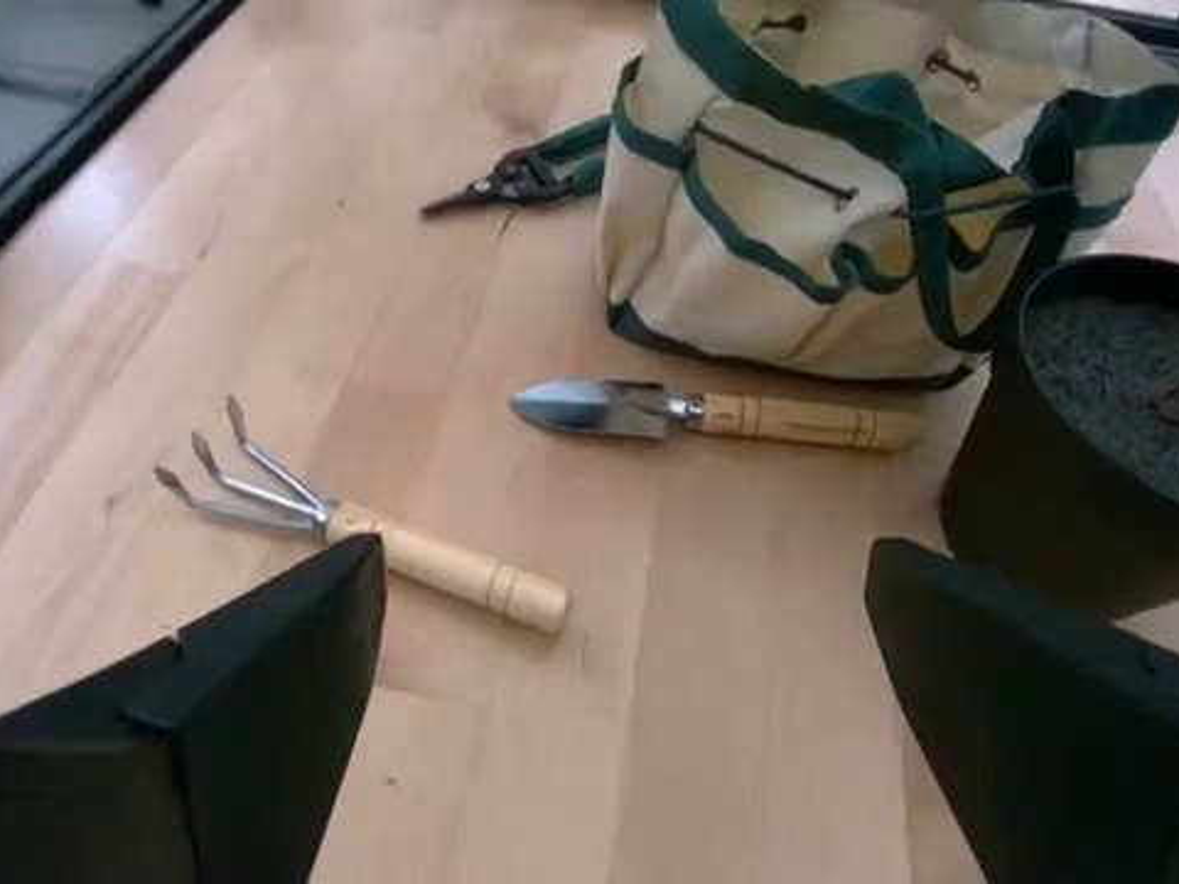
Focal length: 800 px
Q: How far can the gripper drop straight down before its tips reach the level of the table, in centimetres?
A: Roughly 16.6 cm.
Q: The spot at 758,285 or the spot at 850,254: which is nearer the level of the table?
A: The spot at 758,285.
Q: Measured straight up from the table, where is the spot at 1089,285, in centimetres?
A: Roughly 8.5 cm.
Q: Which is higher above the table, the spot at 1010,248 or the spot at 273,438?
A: The spot at 1010,248.
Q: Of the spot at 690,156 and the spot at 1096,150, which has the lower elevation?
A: The spot at 690,156.
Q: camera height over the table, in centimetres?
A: Roughly 26.3 cm.
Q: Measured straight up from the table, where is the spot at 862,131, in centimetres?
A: Roughly 12.5 cm.
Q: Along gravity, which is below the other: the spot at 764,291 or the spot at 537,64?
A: The spot at 537,64.
